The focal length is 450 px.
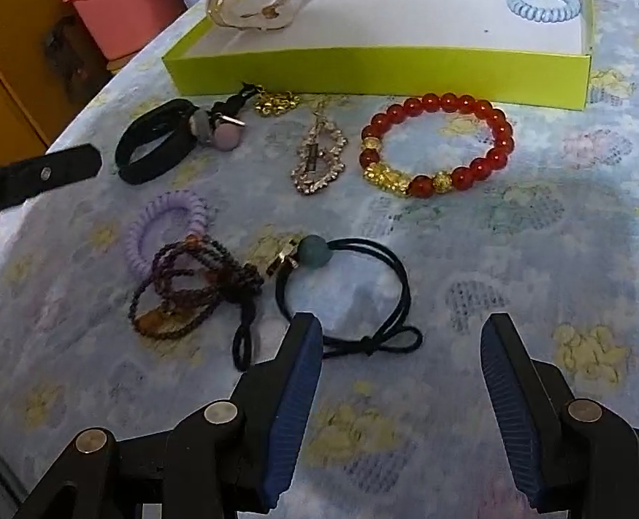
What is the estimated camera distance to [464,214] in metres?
0.176

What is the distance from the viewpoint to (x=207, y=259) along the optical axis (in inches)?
7.79

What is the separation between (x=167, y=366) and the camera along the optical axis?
7.10 inches

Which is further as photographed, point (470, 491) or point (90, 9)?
point (90, 9)

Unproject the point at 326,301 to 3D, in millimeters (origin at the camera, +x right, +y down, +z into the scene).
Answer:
(3, 16, 174)

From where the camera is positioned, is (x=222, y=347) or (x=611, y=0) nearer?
(x=222, y=347)

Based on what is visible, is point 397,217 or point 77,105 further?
point 77,105

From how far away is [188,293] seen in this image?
0.604 ft

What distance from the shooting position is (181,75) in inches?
11.48

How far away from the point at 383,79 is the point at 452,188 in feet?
0.266

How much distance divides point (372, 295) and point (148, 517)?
0.416 ft

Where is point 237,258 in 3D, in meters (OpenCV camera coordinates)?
(-0.037, 0.000, 0.201)

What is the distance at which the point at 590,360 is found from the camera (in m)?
0.127

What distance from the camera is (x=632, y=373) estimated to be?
0.118 meters

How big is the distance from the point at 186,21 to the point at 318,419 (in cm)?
42.6

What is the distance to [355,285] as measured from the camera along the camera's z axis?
174 millimetres

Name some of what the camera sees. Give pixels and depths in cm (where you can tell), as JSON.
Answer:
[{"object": "purple coil tie", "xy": [169, 220]}, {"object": "black elastic hair tie", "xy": [345, 290]}, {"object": "lime-green tray", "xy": [371, 72], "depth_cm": 22.4}, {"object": "gold bangle", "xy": [256, 6]}, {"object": "dark bead string", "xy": [188, 286]}, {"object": "gold pendant", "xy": [316, 158], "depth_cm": 21.7}]

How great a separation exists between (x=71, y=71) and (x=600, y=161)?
100.6 centimetres
